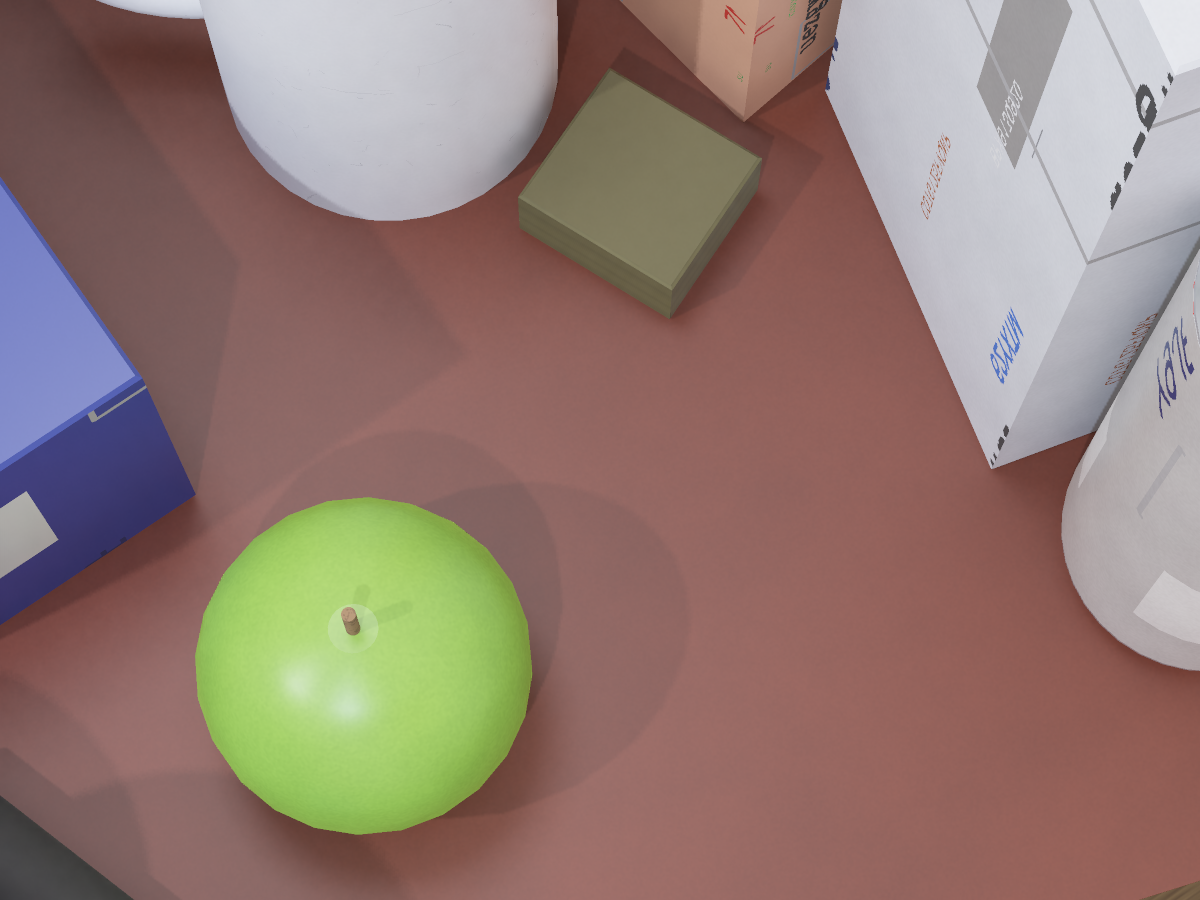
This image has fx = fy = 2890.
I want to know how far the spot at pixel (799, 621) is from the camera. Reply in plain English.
That's 21.6 inches.
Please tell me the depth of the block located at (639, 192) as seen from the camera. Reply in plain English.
The block located at (639, 192) sits about 21.9 inches away.
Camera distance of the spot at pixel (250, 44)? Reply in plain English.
Looks like 20.1 inches.
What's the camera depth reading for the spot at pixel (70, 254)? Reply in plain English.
Its depth is about 22.4 inches.
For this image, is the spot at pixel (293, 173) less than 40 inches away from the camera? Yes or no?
Yes.
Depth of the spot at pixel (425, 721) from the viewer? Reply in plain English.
It's 19.4 inches away.
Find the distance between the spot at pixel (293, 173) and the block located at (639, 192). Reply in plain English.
About 2.7 inches.
